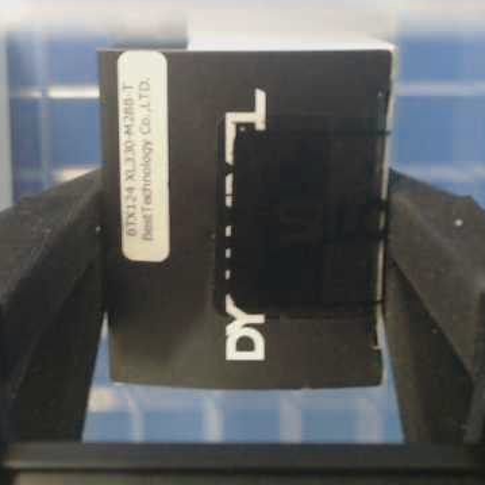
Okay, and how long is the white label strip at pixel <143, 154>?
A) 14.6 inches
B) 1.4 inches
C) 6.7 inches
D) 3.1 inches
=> B
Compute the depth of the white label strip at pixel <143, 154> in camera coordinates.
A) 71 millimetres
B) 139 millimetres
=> B
